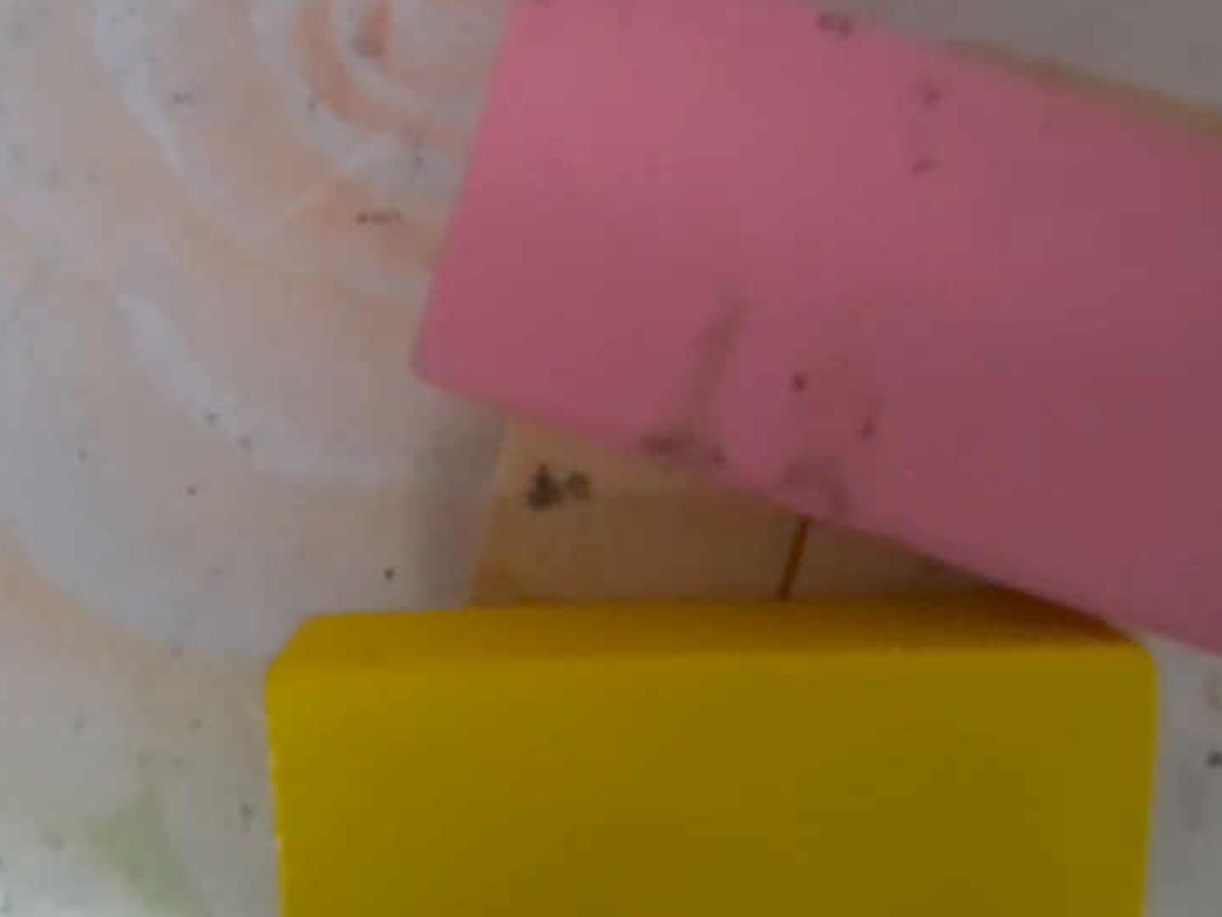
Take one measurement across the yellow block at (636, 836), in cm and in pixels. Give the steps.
Actual size ≈ 5.9 cm
Edges: (279, 836), (1146, 836)
Size in pixels = 1146 - 279 = 867 px
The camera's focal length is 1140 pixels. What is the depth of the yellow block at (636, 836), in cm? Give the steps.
Depth = focal length · actual size / size in pixels = 1140 · 5.9 / 867 = 7.8 cm
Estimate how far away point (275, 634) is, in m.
0.109
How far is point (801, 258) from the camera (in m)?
0.072
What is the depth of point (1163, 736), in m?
0.106
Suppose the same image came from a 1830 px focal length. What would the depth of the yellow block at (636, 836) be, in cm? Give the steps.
Depth = focal length · actual size / size in pixels = 1830 · 5.9 / 867 = 12.5 cm
